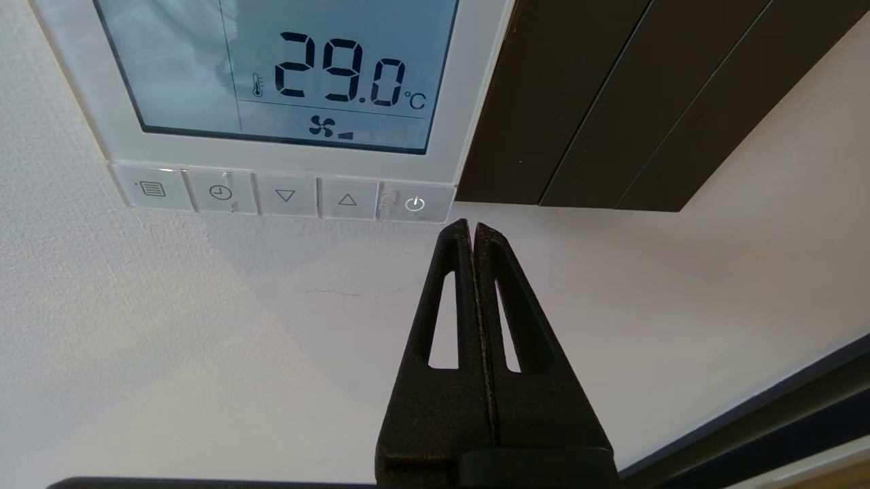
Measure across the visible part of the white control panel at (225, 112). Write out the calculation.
Actual size ≈ 8.3 cm
Endpoints: (84, 112), (480, 112)
Size in the image = 480 - 84 = 396 px
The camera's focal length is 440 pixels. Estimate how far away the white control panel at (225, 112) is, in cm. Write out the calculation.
Depth = focal length · actual size / size in the image = 440 · 8.3 / 396 = 9.2 cm
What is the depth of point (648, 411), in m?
0.352
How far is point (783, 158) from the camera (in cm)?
15.2
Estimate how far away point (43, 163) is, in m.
0.115
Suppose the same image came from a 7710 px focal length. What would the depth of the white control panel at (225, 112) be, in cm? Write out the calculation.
Depth = focal length · actual size / size in the image = 7710 · 8.3 / 396 = 161.6 cm
